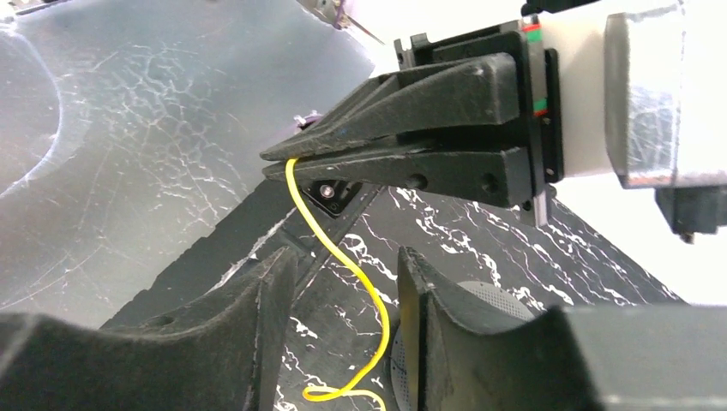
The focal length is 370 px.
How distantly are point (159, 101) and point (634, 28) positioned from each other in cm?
54.1

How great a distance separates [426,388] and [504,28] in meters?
0.122

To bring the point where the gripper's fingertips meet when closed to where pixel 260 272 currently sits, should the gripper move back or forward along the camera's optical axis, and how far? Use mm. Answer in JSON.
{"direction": "back", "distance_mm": 40}

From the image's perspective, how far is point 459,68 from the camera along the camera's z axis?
0.426ft

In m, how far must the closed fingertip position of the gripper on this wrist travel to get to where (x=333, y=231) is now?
0.354

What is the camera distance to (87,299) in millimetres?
355

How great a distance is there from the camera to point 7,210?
1.202 feet

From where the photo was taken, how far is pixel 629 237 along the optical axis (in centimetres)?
74.3

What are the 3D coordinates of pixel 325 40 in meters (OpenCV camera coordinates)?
(-0.073, -0.317, 0.695)

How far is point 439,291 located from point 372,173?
0.084m

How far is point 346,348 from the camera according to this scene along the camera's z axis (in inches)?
16.92

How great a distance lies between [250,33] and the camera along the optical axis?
626mm

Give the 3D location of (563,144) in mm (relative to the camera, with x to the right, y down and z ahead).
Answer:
(73, -24, 135)

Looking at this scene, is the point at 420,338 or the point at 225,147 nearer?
the point at 420,338

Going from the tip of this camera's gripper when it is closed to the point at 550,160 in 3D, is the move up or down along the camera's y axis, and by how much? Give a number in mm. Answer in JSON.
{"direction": "up", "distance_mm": 36}

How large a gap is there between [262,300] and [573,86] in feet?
0.395

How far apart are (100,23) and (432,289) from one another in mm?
644

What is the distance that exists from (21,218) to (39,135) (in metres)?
0.106

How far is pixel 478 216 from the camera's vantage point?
622 millimetres

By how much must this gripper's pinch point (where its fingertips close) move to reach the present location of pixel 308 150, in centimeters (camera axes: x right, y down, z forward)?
(-1.8, -4.5, 2.3)

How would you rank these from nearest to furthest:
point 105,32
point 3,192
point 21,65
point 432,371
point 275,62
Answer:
point 432,371, point 3,192, point 21,65, point 105,32, point 275,62

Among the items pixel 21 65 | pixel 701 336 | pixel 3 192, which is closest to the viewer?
pixel 701 336

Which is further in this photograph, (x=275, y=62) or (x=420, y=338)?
(x=275, y=62)

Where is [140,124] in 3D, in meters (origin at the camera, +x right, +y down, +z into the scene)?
(-0.284, -0.108, 0.468)

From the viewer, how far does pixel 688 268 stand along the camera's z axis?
2.379ft

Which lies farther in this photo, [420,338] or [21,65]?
[21,65]

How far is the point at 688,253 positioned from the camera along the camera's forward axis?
0.708 meters
